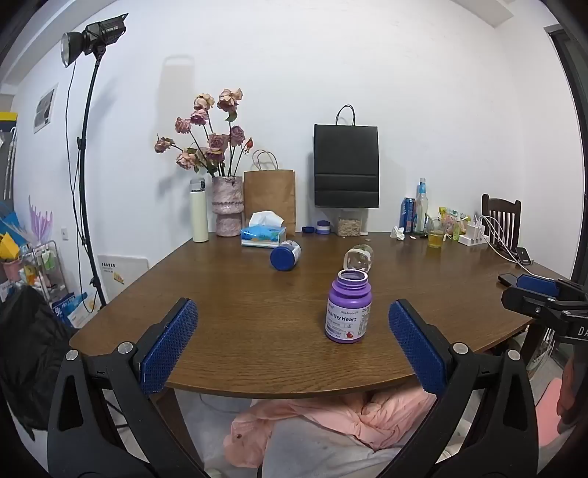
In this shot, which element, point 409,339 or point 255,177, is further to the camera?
point 255,177

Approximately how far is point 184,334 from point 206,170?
2.998 feet

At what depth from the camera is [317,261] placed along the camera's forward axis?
63.6 cm

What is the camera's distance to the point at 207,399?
2.239ft

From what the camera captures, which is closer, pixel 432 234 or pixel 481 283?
pixel 481 283

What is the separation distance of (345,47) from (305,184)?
0.72 meters

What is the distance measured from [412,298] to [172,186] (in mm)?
1015

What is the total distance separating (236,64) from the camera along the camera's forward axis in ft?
2.61

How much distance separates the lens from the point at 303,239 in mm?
858

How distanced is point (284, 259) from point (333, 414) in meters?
0.37

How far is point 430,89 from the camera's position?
82.1 cm

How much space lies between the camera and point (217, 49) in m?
0.77

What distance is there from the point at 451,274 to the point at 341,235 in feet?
1.56

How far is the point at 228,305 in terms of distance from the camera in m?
0.39

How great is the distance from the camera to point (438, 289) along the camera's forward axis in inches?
17.09

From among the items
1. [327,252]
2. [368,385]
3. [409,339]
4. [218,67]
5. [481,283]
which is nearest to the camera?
[409,339]

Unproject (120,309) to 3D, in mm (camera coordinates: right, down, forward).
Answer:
(-334, 146, 331)

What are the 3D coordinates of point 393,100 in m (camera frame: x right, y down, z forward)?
(0.471, -0.623, 0.846)

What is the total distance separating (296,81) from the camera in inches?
32.50

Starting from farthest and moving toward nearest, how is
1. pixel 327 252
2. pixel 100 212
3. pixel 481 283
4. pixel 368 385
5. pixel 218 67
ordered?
pixel 100 212 → pixel 218 67 → pixel 327 252 → pixel 481 283 → pixel 368 385

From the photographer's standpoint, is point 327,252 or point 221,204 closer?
point 327,252

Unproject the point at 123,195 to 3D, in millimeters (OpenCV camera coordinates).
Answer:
(-868, -199, 921)

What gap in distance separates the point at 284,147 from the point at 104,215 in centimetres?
105.0
